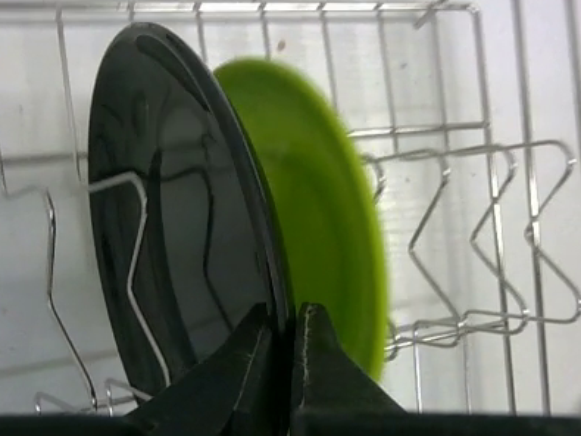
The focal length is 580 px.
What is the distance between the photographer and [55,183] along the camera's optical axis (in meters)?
0.26

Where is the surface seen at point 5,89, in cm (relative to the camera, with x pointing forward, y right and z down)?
(25.1, -12.3, -5.6)

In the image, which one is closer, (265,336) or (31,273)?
(265,336)

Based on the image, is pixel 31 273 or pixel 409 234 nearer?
pixel 31 273

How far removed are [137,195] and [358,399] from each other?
0.15m

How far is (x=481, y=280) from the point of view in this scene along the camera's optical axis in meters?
0.32

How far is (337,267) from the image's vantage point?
17.3 centimetres

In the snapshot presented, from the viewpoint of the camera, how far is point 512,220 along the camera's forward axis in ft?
1.08

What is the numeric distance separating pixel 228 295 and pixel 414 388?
179 mm

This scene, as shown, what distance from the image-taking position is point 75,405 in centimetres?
25.5

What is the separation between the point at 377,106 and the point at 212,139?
0.549 feet

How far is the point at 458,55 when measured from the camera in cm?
32.0

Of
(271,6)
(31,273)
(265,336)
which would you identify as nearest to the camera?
(265,336)

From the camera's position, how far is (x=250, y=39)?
28.4 centimetres

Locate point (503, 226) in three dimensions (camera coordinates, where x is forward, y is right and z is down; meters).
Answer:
(0.326, 0.123, 0.004)

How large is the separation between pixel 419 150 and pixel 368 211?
0.16m

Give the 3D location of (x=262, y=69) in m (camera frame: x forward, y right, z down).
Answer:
(0.181, -0.009, -0.046)

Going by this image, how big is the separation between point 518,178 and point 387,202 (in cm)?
8.7

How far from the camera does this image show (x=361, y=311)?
161 mm

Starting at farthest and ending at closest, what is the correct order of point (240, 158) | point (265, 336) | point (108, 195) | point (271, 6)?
point (271, 6) > point (108, 195) > point (240, 158) > point (265, 336)

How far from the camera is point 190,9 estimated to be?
27.6 cm

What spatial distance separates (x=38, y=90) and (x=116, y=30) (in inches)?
1.75

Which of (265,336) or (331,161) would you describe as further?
(331,161)
